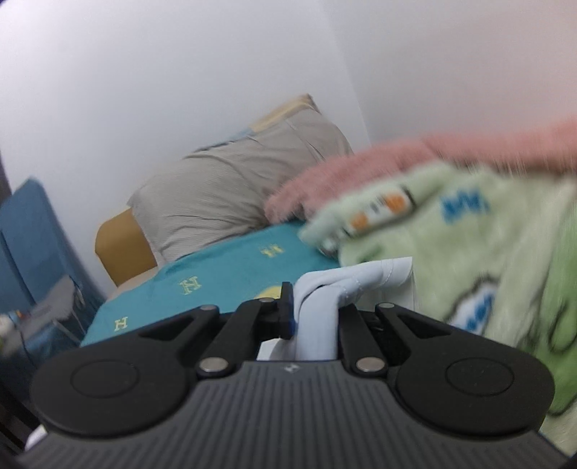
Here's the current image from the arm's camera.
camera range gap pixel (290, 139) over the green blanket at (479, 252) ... 0.517m
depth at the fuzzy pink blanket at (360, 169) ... 0.442m
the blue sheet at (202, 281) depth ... 0.538m
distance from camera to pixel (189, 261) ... 0.608m
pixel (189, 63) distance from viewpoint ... 0.766m
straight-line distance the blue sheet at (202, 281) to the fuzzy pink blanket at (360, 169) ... 0.389m
